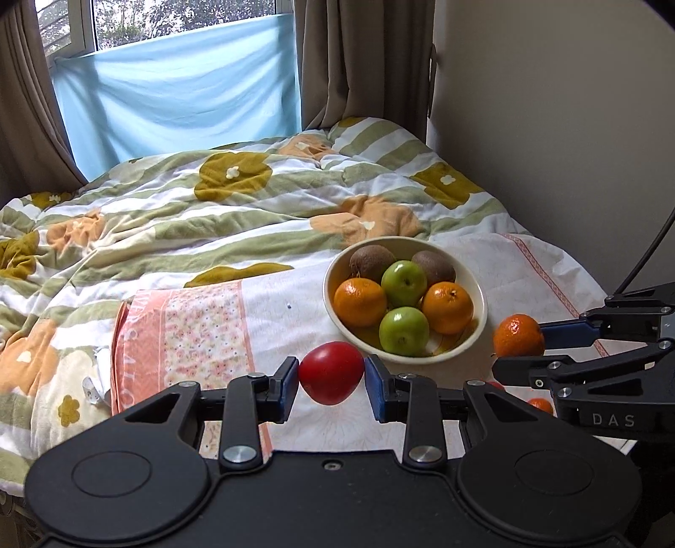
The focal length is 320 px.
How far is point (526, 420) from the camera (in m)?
0.07
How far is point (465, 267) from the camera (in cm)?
39.4
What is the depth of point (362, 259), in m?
0.38
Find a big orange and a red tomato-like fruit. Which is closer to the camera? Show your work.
Big orange: at (359, 299), depth ≈ 33.5 cm
Red tomato-like fruit: at (329, 373), depth ≈ 14.8 cm
Compare the depths: 14.8 < 33.5
Closer to the camera: red tomato-like fruit
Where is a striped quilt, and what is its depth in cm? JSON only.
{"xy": [242, 210], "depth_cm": 82.8}
